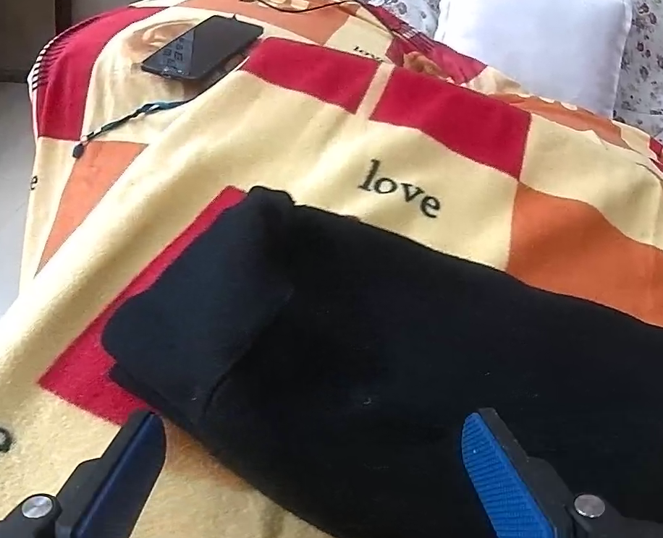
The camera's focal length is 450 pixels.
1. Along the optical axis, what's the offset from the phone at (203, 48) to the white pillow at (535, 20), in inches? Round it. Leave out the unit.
9
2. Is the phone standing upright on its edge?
No, it's lying flat.
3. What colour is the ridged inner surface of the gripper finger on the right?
Blue
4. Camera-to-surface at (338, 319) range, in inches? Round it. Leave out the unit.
7
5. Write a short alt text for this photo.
A folded dark garment lies on a patterned blanket in front of a gripper, with a phone farther back.
